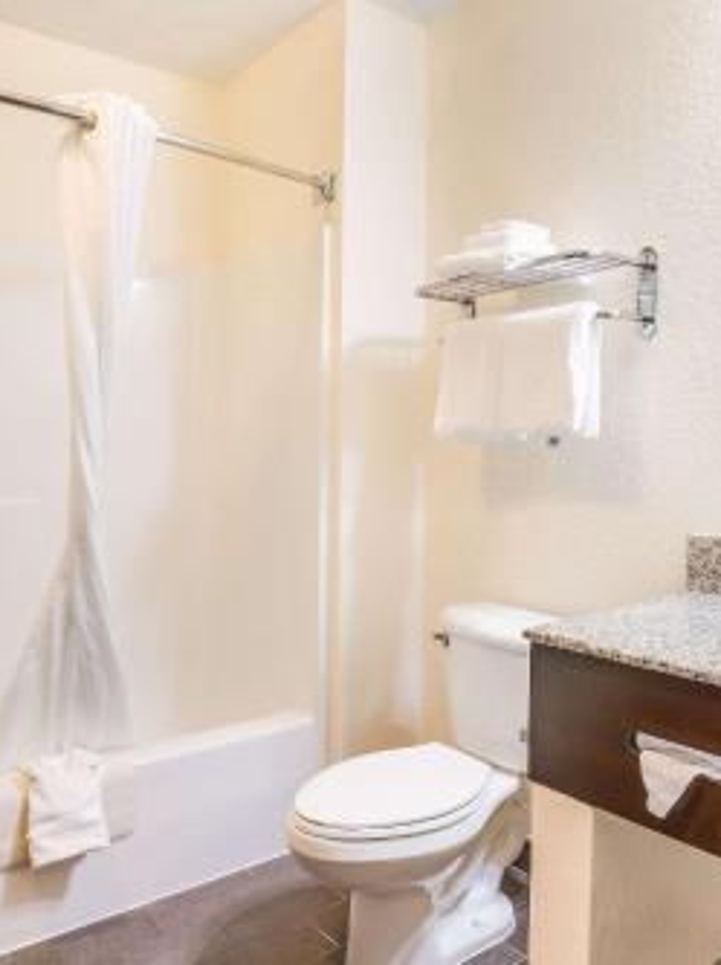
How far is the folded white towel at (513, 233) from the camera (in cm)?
174.9
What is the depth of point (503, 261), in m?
1.751
